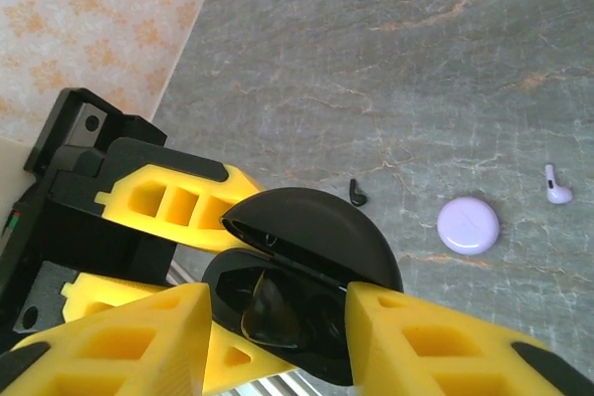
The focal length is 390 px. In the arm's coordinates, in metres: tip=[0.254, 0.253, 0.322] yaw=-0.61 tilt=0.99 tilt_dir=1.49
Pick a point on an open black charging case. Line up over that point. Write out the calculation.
Open black charging case: pixel (312, 235)
Spot straight below the gripper: (288, 299)
Error right in the image ≈ 0.012 m
Error up in the image ≈ 0.014 m
Image right, in the arm's axes = (cos(yaw), sin(yaw)) = (cos(-0.61), sin(-0.61)) = (0.820, -0.573)
Image up, in the arm's axes = (-sin(yaw), cos(yaw)) = (0.573, 0.820)
Move = error right * image right + error up * image up = 0.012 * (0.820, -0.573) + 0.014 * (0.573, 0.820) = (0.018, 0.005) m
Target = tip + move = (0.254, 0.253) + (0.018, 0.005) = (0.272, 0.258) m
Distance to move = sqrt(0.018^2 + 0.005^2) = 0.019 m
Lined up before the move (within 0.02 m)? 0.019 < 0.02, so yes
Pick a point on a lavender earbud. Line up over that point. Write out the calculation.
Lavender earbud: pixel (555, 186)
Spot straight below the gripper: (288, 299)
Error right in the image ≈ 0.051 m
Error up in the image ≈ 0.081 m
Image right, in the arm's axes = (cos(yaw), sin(yaw)) = (cos(-0.61), sin(-0.61)) = (0.820, -0.573)
Image up, in the arm's axes = (-sin(yaw), cos(yaw)) = (0.573, 0.820)
Move = error right * image right + error up * image up = 0.051 * (0.820, -0.573) + 0.081 * (0.573, 0.820) = (0.088, 0.037) m
Target = tip + move = (0.254, 0.253) + (0.088, 0.037) = (0.342, 0.290) m
Distance to move = sqrt(0.088^2 + 0.037^2) = 0.095 m
Lined up before the move (within 0.02 m)? 0.095 >= 0.02, so no
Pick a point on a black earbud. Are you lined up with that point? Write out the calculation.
Black earbud: pixel (357, 192)
Spot straight below the gripper: (288, 299)
Error right in the image ≈ -0.126 m, ignoring height (the point only appears right of the landing spot because of the viewpoint)
Error up in the image ≈ 0.106 m
Image right, in the arm's axes = (cos(yaw), sin(yaw)) = (cos(-0.61), sin(-0.61)) = (0.820, -0.573)
Image up, in the arm's axes = (-sin(yaw), cos(yaw)) = (0.573, 0.820)
Move = error right * image right + error up * image up = -0.126 * (0.820, -0.573) + 0.106 * (0.573, 0.820) = (-0.043, 0.159) m
Target = tip + move = (0.254, 0.253) + (-0.043, 0.159) = (0.211, 0.412) m
Distance to move = sqrt((-0.043)^2 + 0.159^2) = 0.165 m
Lined up (within 0.02 m)? 0.165 >= 0.02, so no
